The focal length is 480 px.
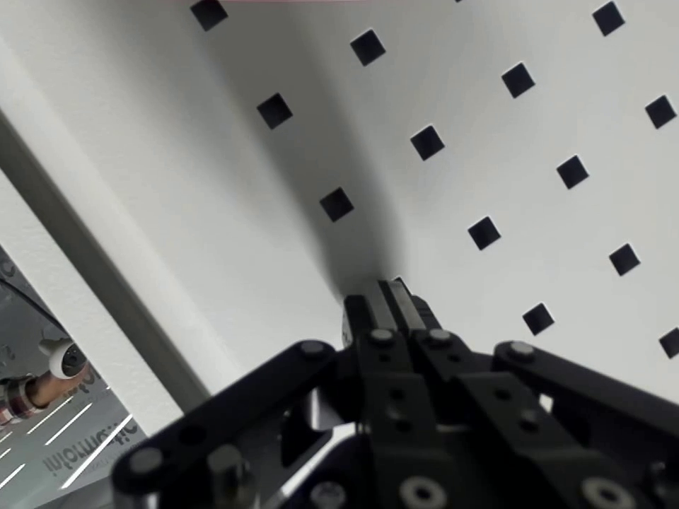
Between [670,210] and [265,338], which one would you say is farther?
[670,210]

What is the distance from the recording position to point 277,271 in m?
0.18

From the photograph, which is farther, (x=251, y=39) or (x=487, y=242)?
(x=487, y=242)

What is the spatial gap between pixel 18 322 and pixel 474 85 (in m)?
2.62

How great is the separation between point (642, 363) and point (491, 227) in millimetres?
87

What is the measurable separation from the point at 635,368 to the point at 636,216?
0.06 m

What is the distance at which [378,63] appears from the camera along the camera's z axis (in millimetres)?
177

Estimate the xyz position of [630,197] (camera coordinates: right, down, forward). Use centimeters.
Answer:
(11.2, -2.2, 20.2)

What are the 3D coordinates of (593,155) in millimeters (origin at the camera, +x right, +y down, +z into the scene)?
(96, -38, 197)

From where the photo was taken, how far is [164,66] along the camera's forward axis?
163 mm

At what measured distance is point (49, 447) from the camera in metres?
2.26

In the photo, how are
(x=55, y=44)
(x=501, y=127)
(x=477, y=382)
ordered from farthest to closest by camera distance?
(x=501, y=127)
(x=55, y=44)
(x=477, y=382)

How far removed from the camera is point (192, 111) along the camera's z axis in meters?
0.17

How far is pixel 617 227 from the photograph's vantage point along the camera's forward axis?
203 millimetres

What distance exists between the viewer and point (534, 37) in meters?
0.19

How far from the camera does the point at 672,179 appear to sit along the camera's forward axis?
20.4cm

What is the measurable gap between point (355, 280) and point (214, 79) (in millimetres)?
90

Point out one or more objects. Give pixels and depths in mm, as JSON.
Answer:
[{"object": "grey cabinet door", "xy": [450, 85], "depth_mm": 183}]
